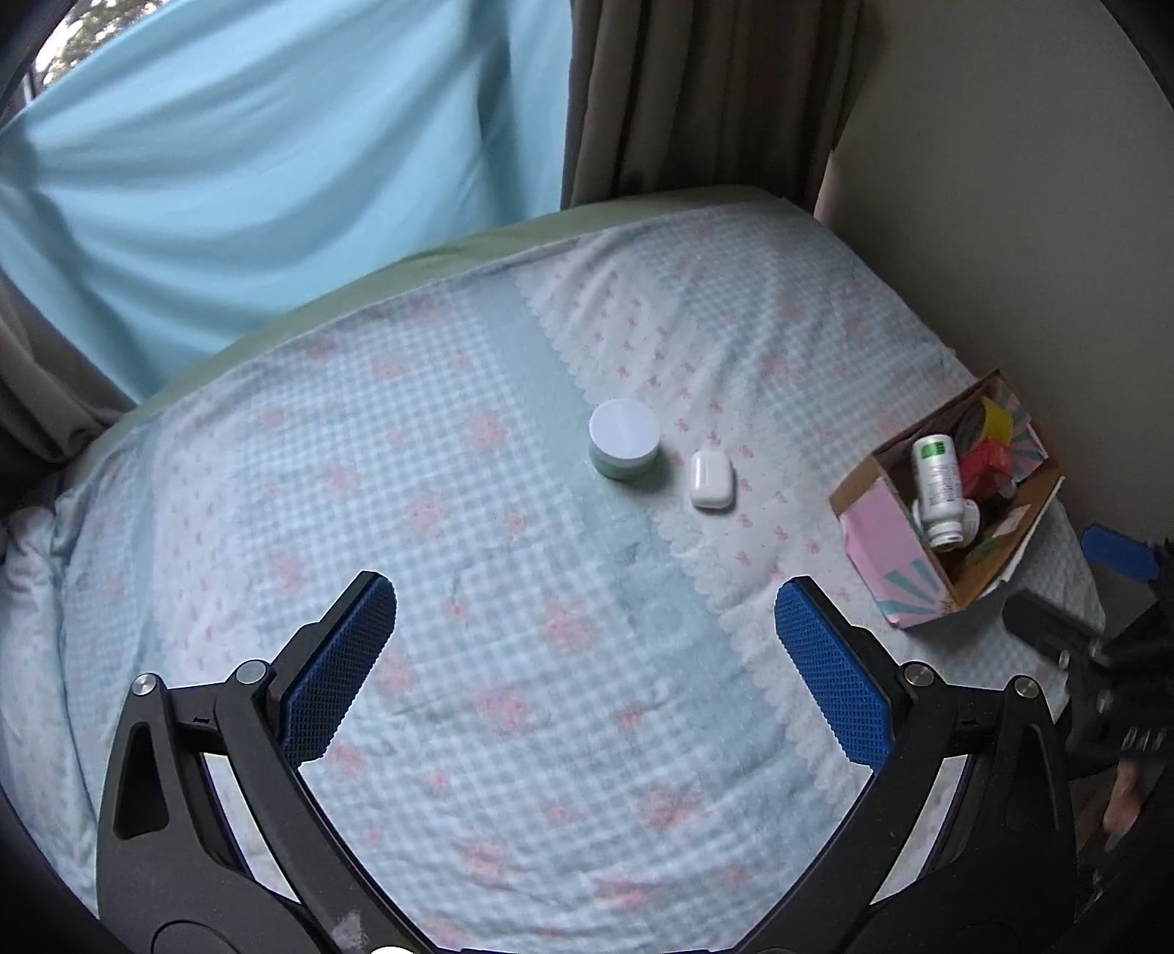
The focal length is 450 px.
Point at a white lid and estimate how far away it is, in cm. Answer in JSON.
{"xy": [625, 432], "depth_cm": 42.4}
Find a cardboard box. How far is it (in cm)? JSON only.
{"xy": [915, 584], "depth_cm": 31.7}
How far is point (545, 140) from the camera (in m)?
0.72
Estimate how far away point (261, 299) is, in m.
0.71
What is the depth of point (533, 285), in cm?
57.4
